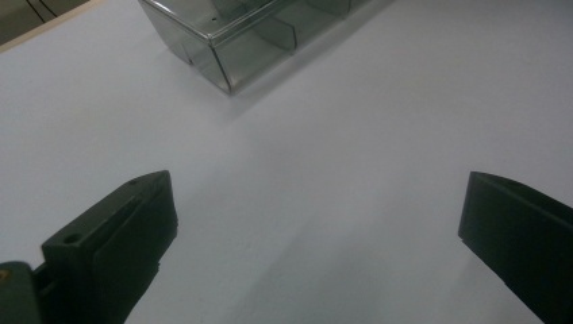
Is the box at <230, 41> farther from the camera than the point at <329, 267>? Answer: Yes.
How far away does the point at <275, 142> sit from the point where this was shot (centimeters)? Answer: Approximately 18.1 cm.
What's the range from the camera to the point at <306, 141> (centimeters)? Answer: Approximately 17.7 cm.
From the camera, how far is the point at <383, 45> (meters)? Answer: Approximately 0.217 m.
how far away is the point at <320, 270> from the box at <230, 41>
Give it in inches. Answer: Approximately 5.6 in.
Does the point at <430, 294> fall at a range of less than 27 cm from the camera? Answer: Yes.
